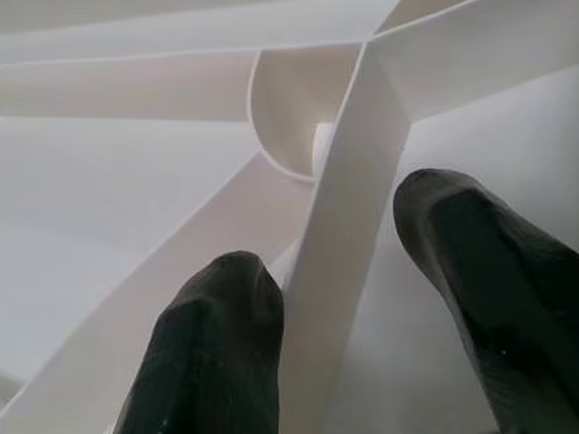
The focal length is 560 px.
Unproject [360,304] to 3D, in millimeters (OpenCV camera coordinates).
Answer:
(17, 21, 133)

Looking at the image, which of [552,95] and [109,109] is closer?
[552,95]

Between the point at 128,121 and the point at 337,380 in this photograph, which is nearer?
the point at 337,380

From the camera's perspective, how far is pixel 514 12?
0.118 m

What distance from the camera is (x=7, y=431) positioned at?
0.142 metres

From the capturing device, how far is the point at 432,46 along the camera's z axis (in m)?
0.127

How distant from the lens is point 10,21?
0.279 m

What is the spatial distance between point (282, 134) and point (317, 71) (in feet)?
0.061

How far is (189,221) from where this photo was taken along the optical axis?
0.141m

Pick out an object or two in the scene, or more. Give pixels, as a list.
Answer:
- rib (335, 257)

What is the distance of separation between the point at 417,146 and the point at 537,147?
3.2 centimetres

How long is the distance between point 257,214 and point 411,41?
58 millimetres

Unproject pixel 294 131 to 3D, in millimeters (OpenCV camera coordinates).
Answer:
(1, -23, 151)

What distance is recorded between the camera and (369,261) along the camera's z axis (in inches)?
5.30

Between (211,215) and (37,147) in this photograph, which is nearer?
(211,215)

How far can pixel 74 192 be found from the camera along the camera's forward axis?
207 mm

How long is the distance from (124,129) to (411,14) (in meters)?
0.117

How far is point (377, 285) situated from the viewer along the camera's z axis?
0.132 meters
